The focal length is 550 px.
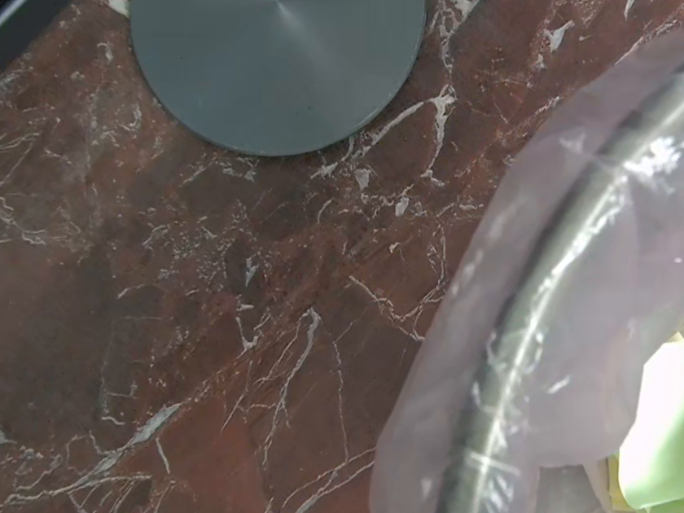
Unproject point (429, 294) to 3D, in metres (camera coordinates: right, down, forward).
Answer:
(0.059, 0.023, 0.351)

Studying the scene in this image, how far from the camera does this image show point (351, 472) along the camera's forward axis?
34.5cm

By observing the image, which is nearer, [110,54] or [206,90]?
[206,90]

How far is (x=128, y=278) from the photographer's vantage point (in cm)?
38.7

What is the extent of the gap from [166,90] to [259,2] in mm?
83

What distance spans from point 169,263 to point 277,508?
0.528 ft

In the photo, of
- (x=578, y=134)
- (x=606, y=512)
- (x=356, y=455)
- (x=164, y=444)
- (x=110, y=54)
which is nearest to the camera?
(x=578, y=134)

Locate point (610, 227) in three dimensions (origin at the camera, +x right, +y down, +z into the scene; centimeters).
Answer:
(4.3, -0.4, 8.1)

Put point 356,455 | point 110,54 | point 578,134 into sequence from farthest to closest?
1. point 110,54
2. point 356,455
3. point 578,134

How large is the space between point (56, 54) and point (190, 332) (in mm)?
207

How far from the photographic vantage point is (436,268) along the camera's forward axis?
0.353 m

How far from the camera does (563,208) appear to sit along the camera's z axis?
81 millimetres

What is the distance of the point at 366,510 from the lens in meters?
0.339

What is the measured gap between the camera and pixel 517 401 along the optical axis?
3.10 inches

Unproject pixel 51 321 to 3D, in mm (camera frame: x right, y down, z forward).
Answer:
(-180, 39, 392)

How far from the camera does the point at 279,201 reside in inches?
14.86

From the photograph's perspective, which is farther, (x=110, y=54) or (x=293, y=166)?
(x=110, y=54)

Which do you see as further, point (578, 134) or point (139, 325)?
point (139, 325)

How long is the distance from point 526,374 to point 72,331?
36.6cm

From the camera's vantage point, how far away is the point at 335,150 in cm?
37.6

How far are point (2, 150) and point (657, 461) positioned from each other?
1.443 ft

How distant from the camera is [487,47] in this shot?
368mm

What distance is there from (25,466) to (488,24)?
1.316 feet
